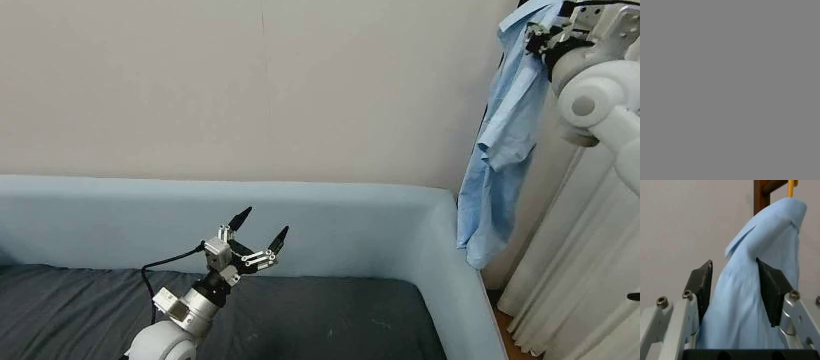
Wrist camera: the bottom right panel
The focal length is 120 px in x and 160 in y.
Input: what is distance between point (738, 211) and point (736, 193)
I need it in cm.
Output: around 5.4 cm
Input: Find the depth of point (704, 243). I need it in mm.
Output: around 476 mm
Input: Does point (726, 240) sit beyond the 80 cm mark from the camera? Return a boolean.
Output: false
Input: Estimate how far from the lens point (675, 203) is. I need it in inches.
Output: around 17.6 in
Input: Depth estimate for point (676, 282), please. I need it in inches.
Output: around 18.5 in
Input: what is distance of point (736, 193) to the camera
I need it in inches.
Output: around 18.9 in
